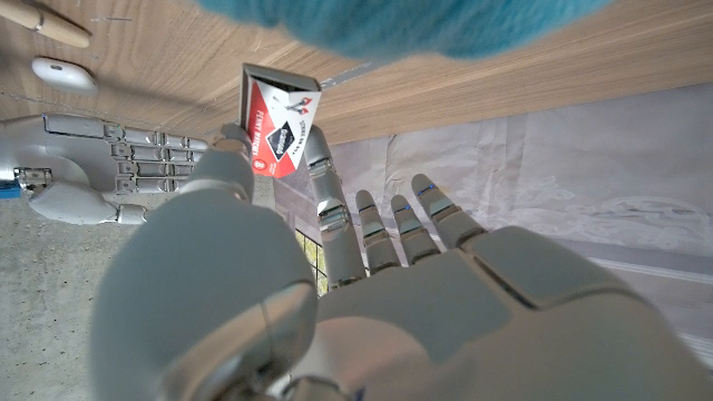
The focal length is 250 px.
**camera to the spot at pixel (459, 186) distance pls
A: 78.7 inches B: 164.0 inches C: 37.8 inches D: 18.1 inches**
D

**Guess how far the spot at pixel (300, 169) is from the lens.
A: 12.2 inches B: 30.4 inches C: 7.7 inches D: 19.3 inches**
B

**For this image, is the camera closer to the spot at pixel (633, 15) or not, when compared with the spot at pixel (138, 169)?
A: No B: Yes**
B

